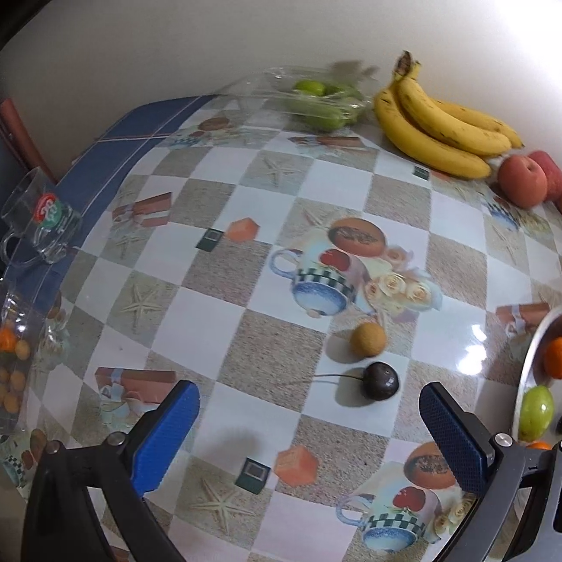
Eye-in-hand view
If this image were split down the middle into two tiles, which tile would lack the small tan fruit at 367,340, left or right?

Left

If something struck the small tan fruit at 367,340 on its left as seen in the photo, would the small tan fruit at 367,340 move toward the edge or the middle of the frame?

The edge

